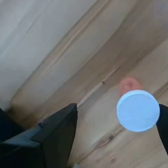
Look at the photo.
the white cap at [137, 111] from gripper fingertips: 20 mm.
